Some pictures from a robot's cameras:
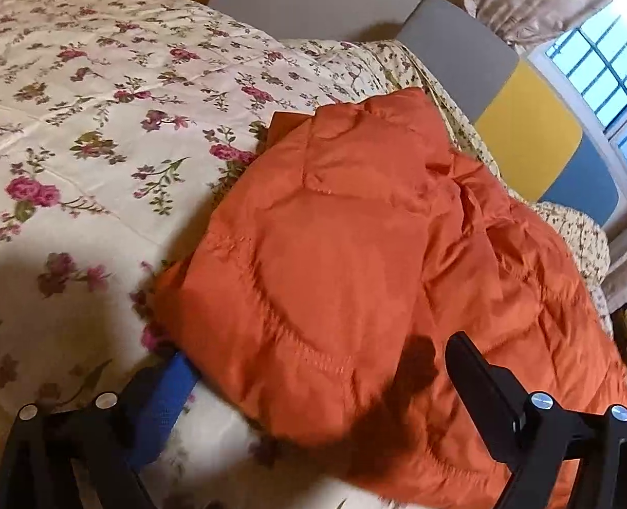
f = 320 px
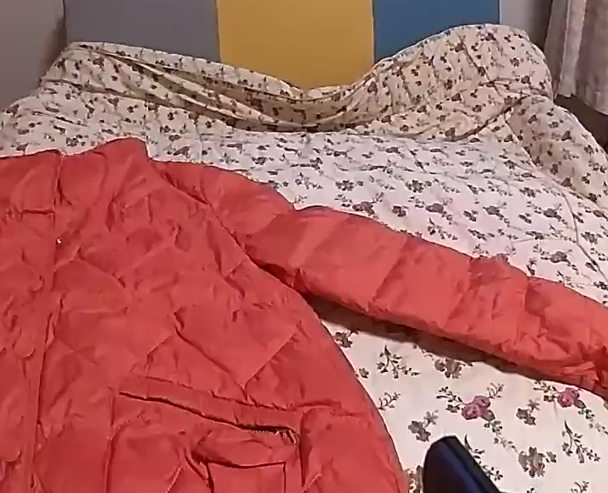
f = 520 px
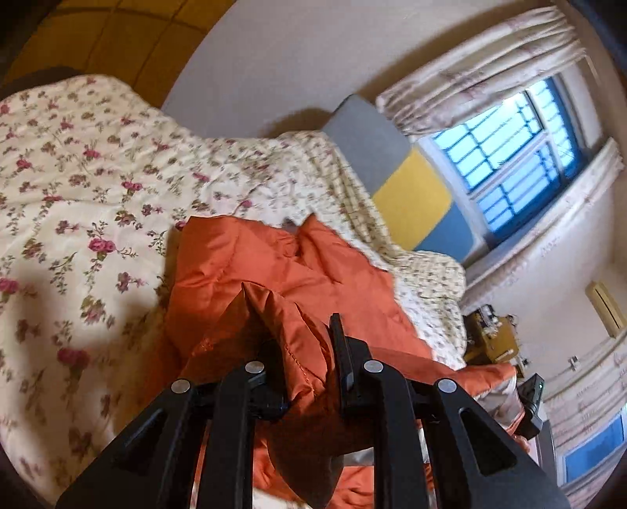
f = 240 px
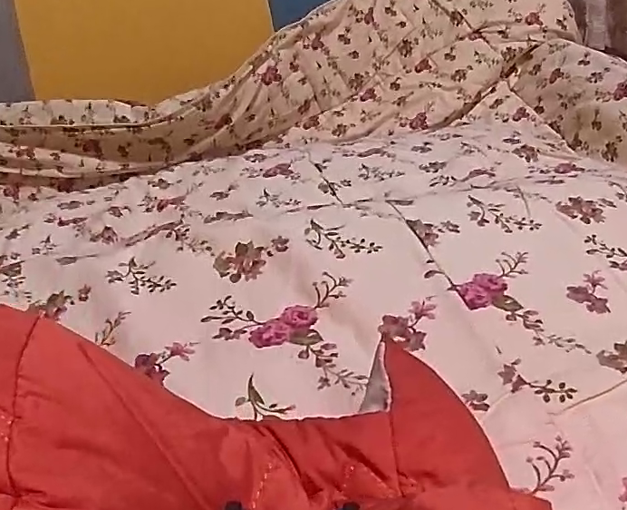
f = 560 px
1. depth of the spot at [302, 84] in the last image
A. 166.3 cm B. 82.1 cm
B
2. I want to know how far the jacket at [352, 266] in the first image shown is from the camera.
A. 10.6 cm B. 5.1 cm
A
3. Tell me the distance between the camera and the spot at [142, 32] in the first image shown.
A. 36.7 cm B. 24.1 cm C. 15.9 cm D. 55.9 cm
B
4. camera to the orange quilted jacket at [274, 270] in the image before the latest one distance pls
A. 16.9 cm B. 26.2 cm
B
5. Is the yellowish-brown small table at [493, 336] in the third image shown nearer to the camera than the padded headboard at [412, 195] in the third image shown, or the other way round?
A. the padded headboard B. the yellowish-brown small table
A
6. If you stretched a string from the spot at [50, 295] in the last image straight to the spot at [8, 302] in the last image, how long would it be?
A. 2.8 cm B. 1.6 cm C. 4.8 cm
A
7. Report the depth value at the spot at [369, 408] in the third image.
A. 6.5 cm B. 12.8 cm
A
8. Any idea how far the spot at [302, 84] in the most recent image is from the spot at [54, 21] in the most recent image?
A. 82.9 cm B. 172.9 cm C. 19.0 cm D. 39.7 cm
D
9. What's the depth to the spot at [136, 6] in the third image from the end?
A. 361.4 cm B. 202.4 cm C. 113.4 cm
C
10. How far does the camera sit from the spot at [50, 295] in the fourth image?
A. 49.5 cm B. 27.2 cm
B
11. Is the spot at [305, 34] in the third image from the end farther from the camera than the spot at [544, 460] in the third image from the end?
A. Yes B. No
A
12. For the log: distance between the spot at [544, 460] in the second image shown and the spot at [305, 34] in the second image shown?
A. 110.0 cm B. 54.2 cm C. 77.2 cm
A
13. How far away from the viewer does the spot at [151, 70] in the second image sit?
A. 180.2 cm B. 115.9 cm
B
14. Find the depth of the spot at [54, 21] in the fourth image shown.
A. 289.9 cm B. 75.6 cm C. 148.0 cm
B
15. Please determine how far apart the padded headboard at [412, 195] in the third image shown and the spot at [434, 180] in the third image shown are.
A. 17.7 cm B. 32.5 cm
A
